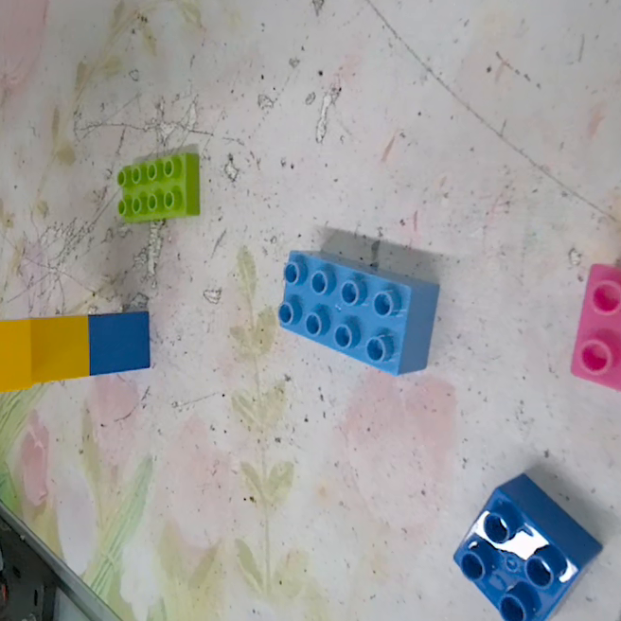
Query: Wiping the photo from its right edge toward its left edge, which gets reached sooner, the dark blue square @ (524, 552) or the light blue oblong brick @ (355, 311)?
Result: The dark blue square.
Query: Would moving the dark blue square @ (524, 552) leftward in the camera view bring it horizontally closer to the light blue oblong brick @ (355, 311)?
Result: Yes.
